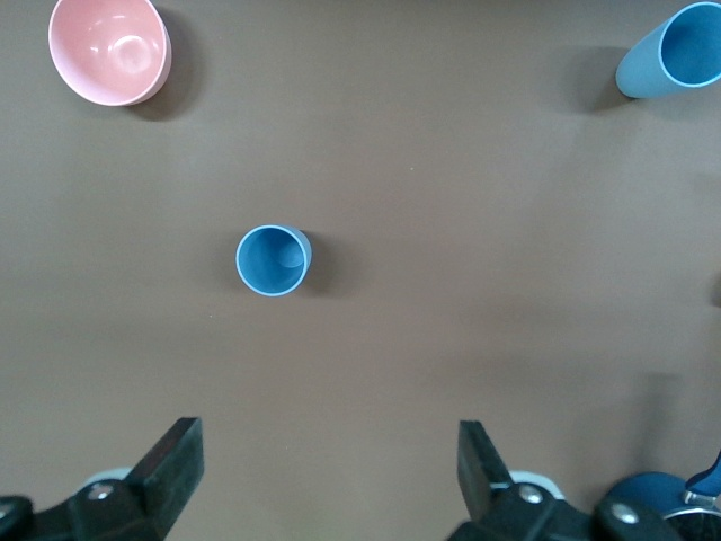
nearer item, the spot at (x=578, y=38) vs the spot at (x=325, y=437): The spot at (x=578, y=38)
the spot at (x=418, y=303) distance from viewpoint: 588 mm
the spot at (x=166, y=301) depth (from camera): 601 mm
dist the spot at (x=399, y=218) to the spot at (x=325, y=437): 332 mm
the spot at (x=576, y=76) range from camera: 531 mm
